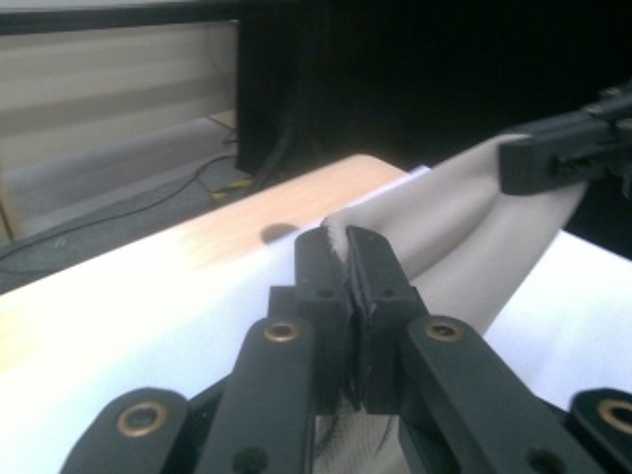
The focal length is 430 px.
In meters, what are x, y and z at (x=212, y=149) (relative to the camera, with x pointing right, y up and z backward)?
(-0.503, 0.425, -2.054)

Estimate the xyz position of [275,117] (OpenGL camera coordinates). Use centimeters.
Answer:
(-14.6, 42.7, -152.8)

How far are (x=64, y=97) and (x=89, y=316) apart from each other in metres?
1.215

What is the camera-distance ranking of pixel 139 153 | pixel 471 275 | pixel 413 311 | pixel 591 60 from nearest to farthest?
pixel 413 311, pixel 471 275, pixel 591 60, pixel 139 153

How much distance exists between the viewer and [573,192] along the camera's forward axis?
18.7 cm

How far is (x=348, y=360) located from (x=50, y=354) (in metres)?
0.284

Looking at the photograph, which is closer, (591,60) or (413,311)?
(413,311)

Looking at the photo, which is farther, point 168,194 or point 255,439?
point 168,194

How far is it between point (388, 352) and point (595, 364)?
1.142 feet

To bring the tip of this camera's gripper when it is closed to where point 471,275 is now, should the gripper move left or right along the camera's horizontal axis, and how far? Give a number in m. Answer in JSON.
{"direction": "right", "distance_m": 0.060}

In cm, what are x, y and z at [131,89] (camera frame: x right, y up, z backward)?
(-63.7, 50.7, -144.5)

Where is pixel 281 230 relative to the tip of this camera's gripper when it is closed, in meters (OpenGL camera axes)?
(-0.043, 0.015, -0.362)

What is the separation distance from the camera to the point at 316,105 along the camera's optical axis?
1.414 meters

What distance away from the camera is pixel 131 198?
1635mm

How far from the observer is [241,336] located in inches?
12.73

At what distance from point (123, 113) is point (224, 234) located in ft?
4.045

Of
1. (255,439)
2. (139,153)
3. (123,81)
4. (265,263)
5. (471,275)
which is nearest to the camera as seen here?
(255,439)

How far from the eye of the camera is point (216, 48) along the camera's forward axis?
164.7 cm

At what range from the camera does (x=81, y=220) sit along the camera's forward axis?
1489mm

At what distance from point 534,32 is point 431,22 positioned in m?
0.251

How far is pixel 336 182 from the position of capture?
1.895ft

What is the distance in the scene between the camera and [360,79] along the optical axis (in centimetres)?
129.5

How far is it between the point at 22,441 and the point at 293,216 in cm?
33.2

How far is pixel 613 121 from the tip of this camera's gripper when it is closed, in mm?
140

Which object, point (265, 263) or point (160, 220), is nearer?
point (265, 263)

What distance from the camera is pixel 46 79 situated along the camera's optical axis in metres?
1.221

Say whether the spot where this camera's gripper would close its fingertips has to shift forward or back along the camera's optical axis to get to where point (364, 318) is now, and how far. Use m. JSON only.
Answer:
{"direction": "back", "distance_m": 0.033}
